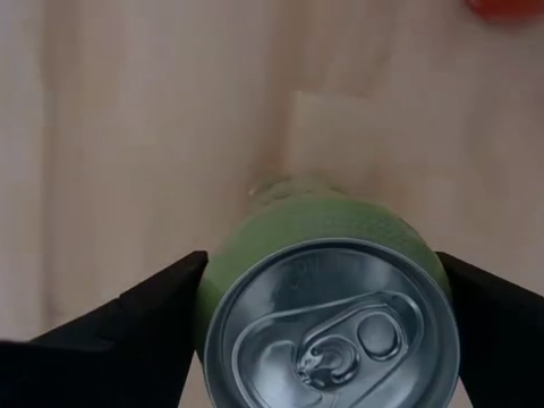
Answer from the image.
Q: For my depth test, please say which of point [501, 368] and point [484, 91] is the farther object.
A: point [484, 91]
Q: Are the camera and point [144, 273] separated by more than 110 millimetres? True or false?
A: true
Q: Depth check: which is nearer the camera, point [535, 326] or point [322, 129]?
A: point [535, 326]
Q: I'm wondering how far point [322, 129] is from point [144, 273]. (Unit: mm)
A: 132 millimetres
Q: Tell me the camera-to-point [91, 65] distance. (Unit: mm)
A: 199 millimetres
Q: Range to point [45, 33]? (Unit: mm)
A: 198 millimetres
